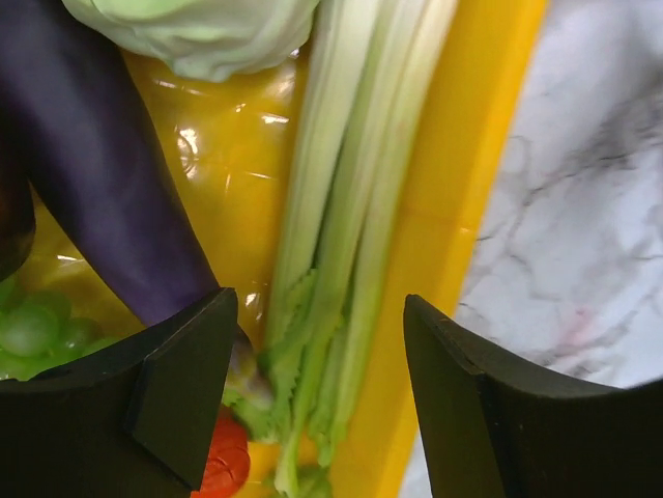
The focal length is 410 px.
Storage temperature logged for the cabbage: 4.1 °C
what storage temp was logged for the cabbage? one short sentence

The cabbage's logged storage temperature is 4.1 °C.

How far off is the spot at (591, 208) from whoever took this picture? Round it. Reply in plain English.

Estimated at 0.25 m.

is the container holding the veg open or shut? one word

Open

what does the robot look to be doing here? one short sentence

It seems to be reaching in to pick produce from a container.

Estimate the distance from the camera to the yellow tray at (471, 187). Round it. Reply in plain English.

I'd estimate 0.15 m.

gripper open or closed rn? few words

open, jaws apart

